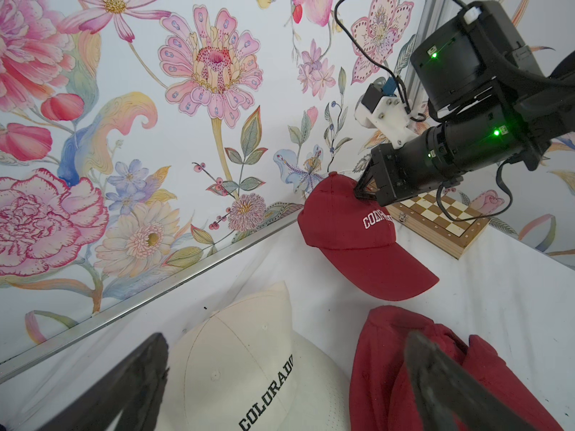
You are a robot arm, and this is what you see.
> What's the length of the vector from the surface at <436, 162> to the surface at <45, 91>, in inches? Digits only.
16.4
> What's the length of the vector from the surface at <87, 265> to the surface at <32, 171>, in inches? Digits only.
5.7
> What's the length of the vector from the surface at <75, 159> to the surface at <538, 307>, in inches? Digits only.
27.3
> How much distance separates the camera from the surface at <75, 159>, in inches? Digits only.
11.7
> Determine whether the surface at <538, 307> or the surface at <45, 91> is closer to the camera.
surface at <45, 91>
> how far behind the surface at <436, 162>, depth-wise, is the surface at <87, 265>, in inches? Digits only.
4.6
